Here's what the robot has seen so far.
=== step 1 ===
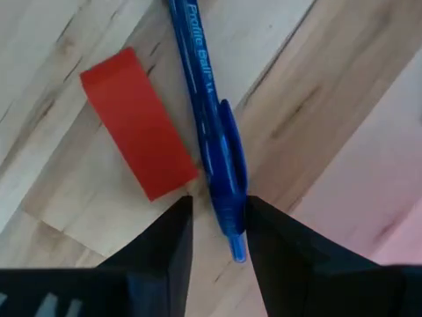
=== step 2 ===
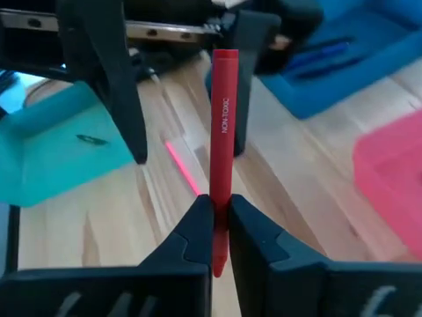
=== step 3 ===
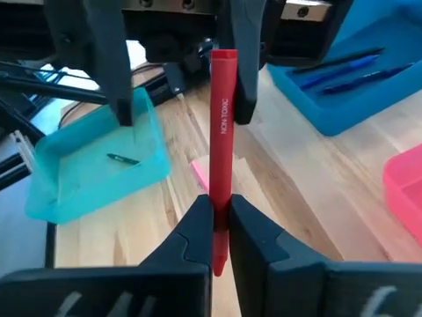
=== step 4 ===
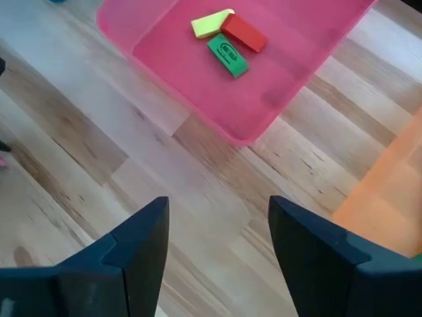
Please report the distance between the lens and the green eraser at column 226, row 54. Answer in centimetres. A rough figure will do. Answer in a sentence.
The green eraser at column 226, row 54 appears at a camera distance of 31 centimeters.

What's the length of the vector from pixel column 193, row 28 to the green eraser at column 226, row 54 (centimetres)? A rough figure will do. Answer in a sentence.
The segment joining pixel column 193, row 28 and the green eraser at column 226, row 54 has a length of 5 centimeters.

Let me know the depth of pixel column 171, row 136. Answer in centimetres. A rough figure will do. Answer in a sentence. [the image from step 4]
The photo places pixel column 171, row 136 at a depth of 30 centimeters.

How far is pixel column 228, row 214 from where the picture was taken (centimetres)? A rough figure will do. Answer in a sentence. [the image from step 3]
In camera coordinates, pixel column 228, row 214 has a depth of 10 centimeters.

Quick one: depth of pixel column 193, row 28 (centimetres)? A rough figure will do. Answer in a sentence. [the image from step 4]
Measured from the camera, pixel column 193, row 28 is 31 centimeters away.

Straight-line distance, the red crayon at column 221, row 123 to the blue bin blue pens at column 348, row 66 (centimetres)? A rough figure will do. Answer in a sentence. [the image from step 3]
The blue bin blue pens at column 348, row 66 lie at a distance from the red crayon at column 221, row 123 of about 47 centimeters.

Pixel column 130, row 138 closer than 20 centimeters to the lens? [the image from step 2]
Yep

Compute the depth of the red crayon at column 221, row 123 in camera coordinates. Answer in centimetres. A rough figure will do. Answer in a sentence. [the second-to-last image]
The red crayon at column 221, row 123 lies at roughly 9 centimeters from the camera.

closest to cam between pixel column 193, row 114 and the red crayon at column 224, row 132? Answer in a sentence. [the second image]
Comparing how far pixel column 193, row 114 and the red crayon at column 224, row 132 are from the camera, the nearer is the red crayon at column 224, row 132.

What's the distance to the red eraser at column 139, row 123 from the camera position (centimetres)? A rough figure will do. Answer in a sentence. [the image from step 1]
The estimated depth of the red eraser at column 139, row 123 from the camera is 10 centimeters.

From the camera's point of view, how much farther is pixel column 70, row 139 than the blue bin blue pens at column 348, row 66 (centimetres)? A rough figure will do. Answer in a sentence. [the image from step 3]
The camera's distance to pixel column 70, row 139 is greater than its distance to the blue bin blue pens at column 348, row 66 by 10 centimeters.

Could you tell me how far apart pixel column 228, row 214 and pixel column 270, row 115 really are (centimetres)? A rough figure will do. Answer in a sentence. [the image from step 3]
The vector from pixel column 228, row 214 to pixel column 270, row 115 has a length of 41 centimeters.

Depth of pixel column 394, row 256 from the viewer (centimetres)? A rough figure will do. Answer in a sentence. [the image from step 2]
The distance between the camera and pixel column 394, row 256 comes out to 31 centimeters.

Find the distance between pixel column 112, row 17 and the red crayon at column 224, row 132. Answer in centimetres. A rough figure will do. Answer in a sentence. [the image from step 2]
A straight line from pixel column 112, row 17 to the red crayon at column 224, row 132 would be 8 centimeters long.

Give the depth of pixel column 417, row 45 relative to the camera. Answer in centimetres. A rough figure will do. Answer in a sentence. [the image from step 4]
The distance between the camera and pixel column 417, row 45 comes out to 31 centimeters.

